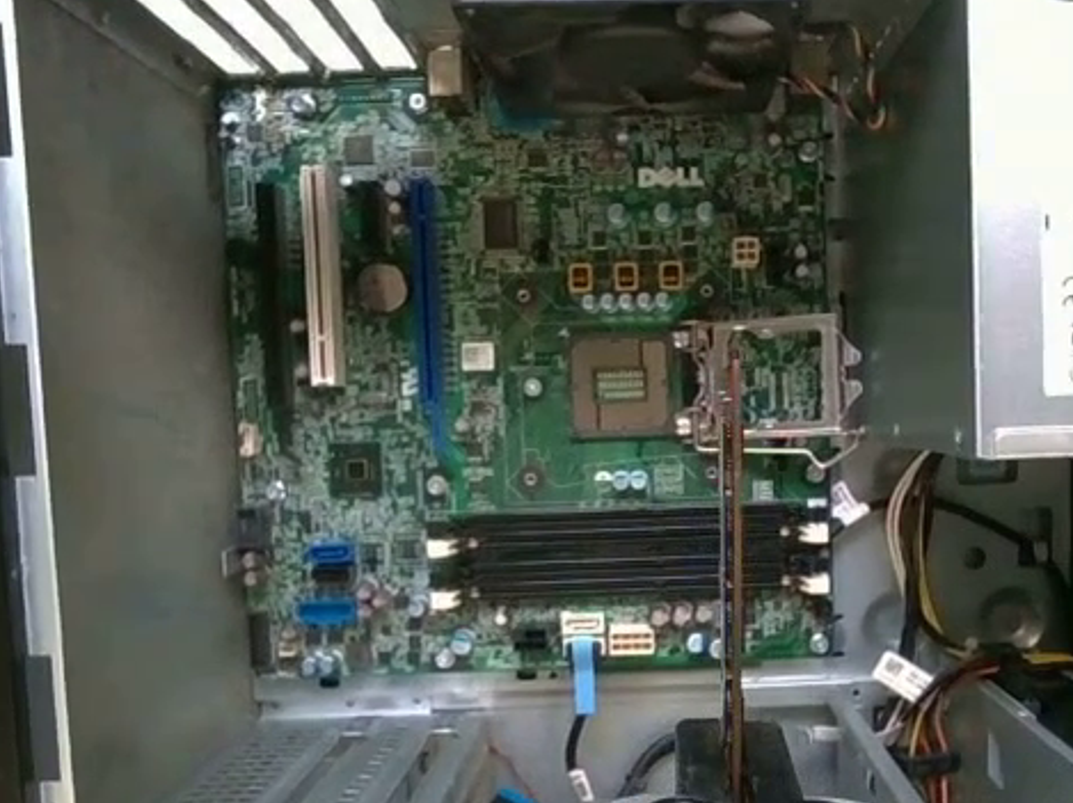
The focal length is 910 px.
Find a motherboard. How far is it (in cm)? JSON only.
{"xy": [490, 309], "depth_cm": 37.2}
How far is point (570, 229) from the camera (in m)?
0.371
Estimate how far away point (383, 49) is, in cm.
33.9
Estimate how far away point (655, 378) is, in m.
0.373
